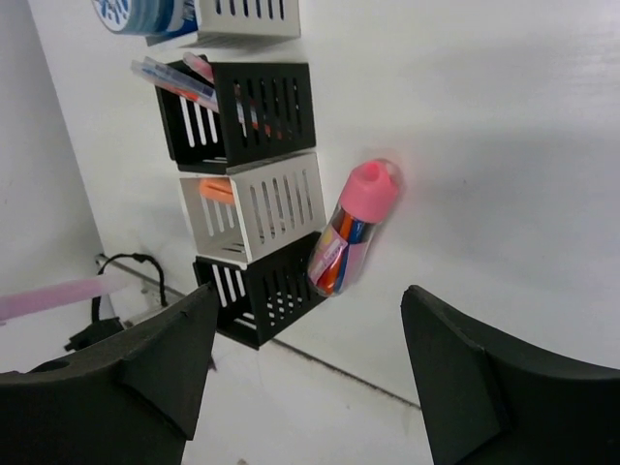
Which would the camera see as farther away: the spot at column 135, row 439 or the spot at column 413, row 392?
the spot at column 413, row 392
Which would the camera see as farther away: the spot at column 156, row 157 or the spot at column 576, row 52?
the spot at column 156, row 157
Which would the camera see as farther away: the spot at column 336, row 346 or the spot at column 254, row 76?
the spot at column 336, row 346
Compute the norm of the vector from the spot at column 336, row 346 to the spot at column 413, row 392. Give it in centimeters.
9.8cm
